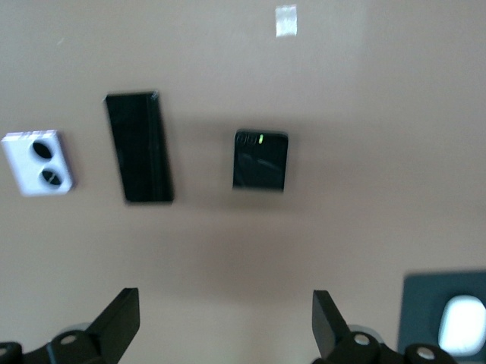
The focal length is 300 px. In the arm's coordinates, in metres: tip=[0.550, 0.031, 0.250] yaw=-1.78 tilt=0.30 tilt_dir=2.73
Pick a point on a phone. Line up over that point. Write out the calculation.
Phone: pixel (260, 151)
Where the gripper would land: (248, 161)
Gap right in the image ≈ 0.017 m
Gap up in the image ≈ 0.014 m
Image right, in the arm's axes = (cos(yaw), sin(yaw)) = (cos(-1.78), sin(-1.78)) = (-0.208, -0.978)
Image up, in the arm's axes = (-sin(yaw), cos(yaw)) = (0.978, -0.208)
Move = gap right · image right + gap up · image up = 0.017 · (-0.208, -0.978) + 0.014 · (0.978, -0.208) = (0.010, -0.020) m
Goal = tip + move = (0.550, 0.031) + (0.010, -0.020) = (0.560, 0.011) m
Distance to move = √(0.010² + (-0.020)²) = 0.022 m
Lined up to begin with (within 0.02 m)? 0.022 ≥ 0.02, so no
